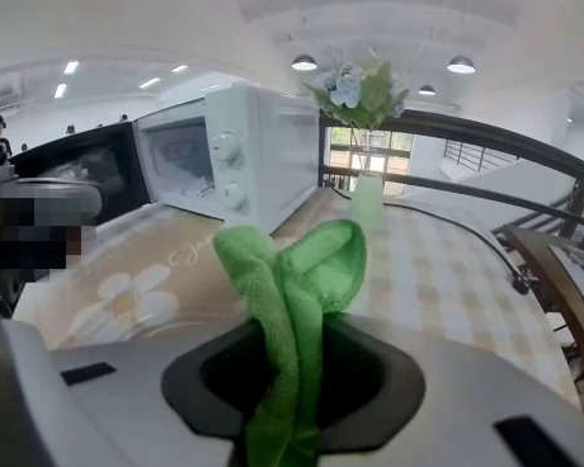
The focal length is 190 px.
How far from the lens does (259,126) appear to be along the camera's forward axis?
9.63 inches

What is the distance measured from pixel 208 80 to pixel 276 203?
5046mm

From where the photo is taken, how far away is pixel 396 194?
605 millimetres

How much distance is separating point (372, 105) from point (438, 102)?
21.879 ft

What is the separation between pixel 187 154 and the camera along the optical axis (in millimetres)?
566

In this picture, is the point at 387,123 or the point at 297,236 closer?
the point at 297,236

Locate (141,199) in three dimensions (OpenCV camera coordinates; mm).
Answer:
(-433, -90, 464)

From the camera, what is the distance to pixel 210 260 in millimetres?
307

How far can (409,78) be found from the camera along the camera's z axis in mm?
3718

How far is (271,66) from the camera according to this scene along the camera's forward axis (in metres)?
3.839

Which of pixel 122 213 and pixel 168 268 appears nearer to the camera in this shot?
pixel 168 268

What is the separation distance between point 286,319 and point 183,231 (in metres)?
0.378

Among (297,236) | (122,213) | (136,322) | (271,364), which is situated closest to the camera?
(271,364)

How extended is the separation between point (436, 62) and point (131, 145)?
6136 mm

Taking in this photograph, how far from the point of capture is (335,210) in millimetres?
465

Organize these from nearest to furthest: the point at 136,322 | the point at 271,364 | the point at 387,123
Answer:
the point at 271,364 < the point at 136,322 < the point at 387,123

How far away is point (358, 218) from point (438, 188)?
49.6cm

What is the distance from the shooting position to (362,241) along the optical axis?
113 mm

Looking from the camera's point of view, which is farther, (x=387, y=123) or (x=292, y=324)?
(x=387, y=123)

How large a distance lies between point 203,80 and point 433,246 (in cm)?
524.2

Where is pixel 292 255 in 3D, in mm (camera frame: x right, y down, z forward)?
(0, 12, 106)

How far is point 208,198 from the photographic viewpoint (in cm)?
42.5

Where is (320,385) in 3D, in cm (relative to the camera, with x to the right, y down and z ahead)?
(1.5, 8.3, 9.0)
